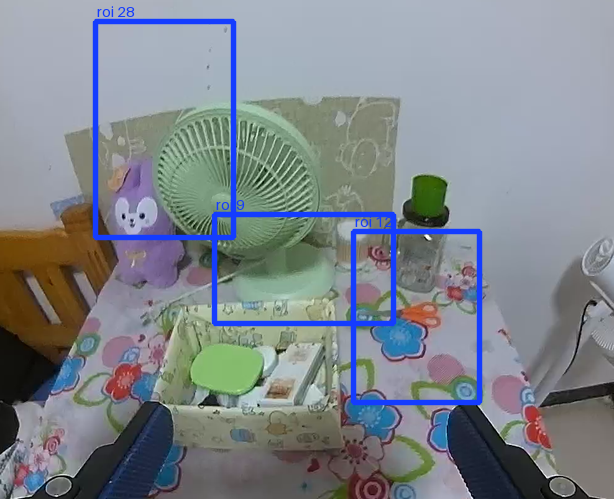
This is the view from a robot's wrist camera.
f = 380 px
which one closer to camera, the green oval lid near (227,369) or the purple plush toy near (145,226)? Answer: the green oval lid
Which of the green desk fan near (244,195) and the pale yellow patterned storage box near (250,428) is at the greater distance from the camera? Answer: the green desk fan
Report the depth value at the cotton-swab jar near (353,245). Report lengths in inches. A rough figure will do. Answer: about 25 inches
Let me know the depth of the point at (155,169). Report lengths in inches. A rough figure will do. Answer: about 18 inches
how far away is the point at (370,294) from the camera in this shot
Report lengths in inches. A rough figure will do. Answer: about 24 inches
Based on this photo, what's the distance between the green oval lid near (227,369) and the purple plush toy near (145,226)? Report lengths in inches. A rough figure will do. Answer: about 12 inches
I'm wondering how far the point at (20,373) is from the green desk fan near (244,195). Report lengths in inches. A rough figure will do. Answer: about 33 inches
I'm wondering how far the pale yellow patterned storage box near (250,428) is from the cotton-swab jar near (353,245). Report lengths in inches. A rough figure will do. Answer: about 15 inches
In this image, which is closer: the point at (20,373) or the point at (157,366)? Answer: the point at (157,366)
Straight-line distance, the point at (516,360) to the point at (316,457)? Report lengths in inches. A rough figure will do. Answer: about 13 inches
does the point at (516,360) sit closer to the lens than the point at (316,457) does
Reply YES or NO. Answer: NO
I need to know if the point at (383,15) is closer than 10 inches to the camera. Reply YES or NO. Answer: NO
